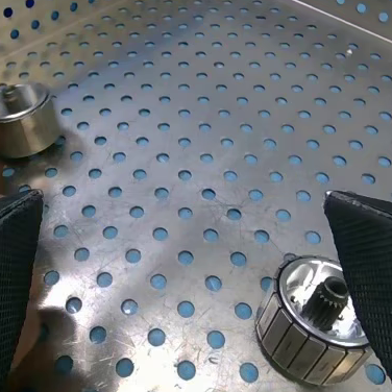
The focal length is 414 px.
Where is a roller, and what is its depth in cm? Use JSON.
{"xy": [19, 117], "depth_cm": 18.6}
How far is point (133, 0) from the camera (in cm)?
29.9
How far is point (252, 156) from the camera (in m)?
0.205
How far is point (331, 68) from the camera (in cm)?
24.4
